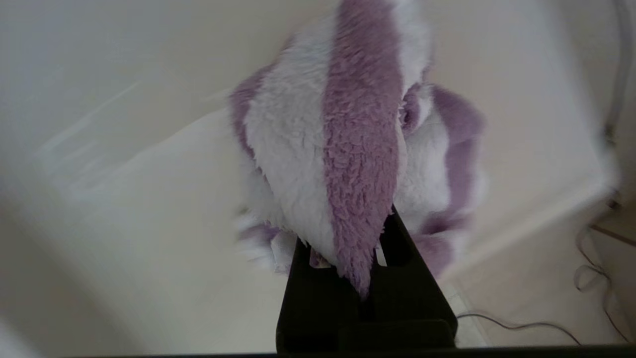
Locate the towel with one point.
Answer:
[343, 148]

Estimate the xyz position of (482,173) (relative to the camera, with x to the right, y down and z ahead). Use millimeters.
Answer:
(115, -5, 227)

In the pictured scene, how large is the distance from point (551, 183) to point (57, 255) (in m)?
0.36

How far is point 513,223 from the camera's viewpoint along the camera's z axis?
0.24 metres

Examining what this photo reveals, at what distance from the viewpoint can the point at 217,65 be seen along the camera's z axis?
0.20 metres

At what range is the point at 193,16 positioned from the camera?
0.626 feet

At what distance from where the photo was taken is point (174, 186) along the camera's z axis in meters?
0.22

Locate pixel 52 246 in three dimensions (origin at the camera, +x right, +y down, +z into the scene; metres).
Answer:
(-0.191, 0.047, 0.227)

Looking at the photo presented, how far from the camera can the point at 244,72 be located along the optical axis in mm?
202

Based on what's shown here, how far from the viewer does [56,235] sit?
0.735ft

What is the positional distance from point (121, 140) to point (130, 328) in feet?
0.49

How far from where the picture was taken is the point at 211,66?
0.20 meters

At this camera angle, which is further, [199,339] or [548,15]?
[199,339]

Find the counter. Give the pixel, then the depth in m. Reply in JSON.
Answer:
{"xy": [149, 209], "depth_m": 0.222}

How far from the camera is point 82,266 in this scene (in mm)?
232

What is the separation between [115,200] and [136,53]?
0.10 m

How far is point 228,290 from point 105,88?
6.36 inches
